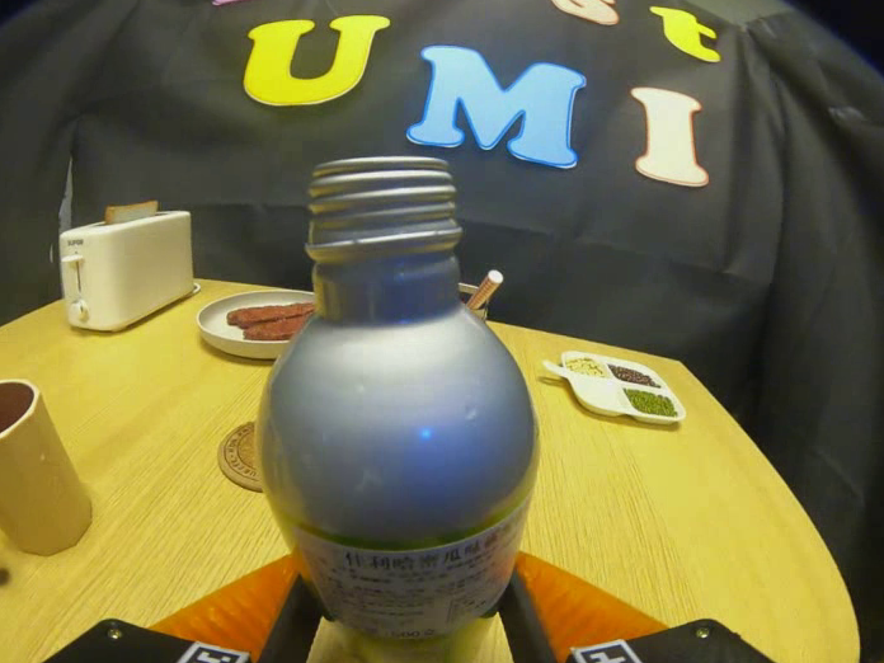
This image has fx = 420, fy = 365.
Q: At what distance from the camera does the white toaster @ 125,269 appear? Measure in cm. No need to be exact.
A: roughly 45cm
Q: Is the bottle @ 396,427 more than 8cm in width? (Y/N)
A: N
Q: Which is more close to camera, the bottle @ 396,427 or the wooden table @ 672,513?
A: the bottle
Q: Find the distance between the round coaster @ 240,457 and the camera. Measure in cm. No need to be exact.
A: roughly 29cm
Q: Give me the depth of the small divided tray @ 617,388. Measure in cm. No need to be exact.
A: roughly 45cm
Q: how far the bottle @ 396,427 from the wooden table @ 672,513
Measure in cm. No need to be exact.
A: roughly 32cm
